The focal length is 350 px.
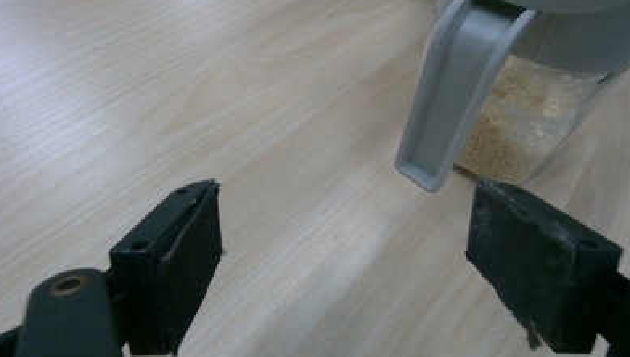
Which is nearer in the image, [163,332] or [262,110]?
[163,332]

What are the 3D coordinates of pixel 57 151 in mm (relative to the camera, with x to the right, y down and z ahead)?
(-140, -14, 189)

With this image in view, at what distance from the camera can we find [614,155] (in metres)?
0.18

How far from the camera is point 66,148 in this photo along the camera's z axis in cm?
19.0

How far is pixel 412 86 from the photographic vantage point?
0.22 meters

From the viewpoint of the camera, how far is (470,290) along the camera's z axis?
0.461 ft

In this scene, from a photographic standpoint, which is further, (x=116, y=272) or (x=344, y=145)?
(x=344, y=145)

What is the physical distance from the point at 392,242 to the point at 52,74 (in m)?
0.24

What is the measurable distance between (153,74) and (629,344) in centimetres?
25.4

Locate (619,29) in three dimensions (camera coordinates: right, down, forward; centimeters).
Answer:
(9.3, -4.5, 10.4)

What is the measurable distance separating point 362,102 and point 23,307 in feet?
0.62

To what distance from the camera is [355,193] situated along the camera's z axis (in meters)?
0.17

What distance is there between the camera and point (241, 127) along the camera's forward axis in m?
0.20

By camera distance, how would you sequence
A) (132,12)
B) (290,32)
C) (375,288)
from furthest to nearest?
(132,12) → (290,32) → (375,288)

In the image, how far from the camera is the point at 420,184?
0.465ft

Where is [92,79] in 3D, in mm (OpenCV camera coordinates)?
(-146, -65, 228)

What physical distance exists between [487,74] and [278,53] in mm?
171

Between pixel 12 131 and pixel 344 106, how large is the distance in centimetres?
19.2

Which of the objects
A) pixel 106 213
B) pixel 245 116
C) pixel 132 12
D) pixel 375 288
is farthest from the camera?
pixel 132 12

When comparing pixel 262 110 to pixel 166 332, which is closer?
pixel 166 332

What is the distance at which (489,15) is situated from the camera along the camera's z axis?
10.3 cm

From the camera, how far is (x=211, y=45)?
251 millimetres

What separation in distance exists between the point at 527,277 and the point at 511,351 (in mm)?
71
